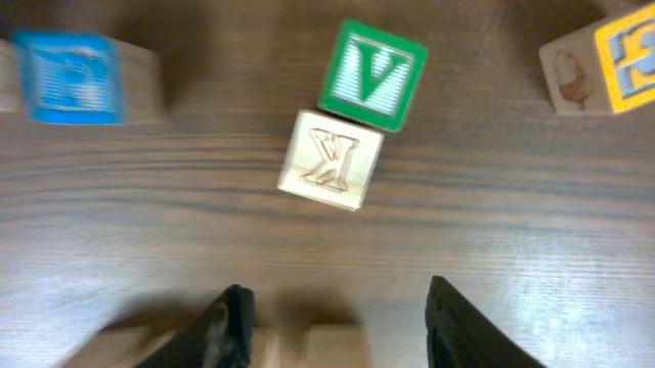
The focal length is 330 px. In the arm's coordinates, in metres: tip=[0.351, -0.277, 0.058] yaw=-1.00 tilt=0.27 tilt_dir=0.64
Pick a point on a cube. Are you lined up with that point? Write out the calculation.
Cube: at (599, 60)
Where the gripper would land: (328, 228)
Gap right in the image ≈ 0.093 m
Gap up in the image ≈ 0.072 m
Image right, in the arm's axes = (cos(yaw), sin(yaw)) = (cos(-1.00), sin(-1.00)) = (0.540, -0.841)
Image up, in the arm's axes = (-sin(yaw), cos(yaw)) = (0.841, 0.540)
Move = gap right · image right + gap up · image up = 0.093 · (0.540, -0.841) + 0.072 · (0.841, 0.540) = (0.111, -0.039) m
Target = tip + move = (0.351, -0.277) + (0.111, -0.039) = (0.462, -0.316) m
Distance to move = √(0.111² + (-0.039)²) = 0.118 m
Lined up (within 0.02 m)? 0.118 ≥ 0.02, so no
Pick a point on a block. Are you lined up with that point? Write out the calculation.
Block: at (379, 60)
Where the gripper would land: (328, 228)
Gap right in the image ≈ 0.018 m
Gap up in the image ≈ 0.072 m
Image right, in the arm's axes = (cos(yaw), sin(yaw)) = (cos(-1.00), sin(-1.00)) = (0.540, -0.841)
Image up, in the arm's axes = (-sin(yaw), cos(yaw)) = (0.841, 0.540)
Move = gap right · image right + gap up · image up = 0.018 · (0.540, -0.841) + 0.072 · (0.841, 0.540) = (0.070, 0.024) m
Target = tip + move = (0.351, -0.277) + (0.070, 0.024) = (0.421, -0.253) m
Distance to move = √(0.070² + 0.024²) = 0.074 m
Lined up (within 0.02 m)? 0.074 ≥ 0.02, so no
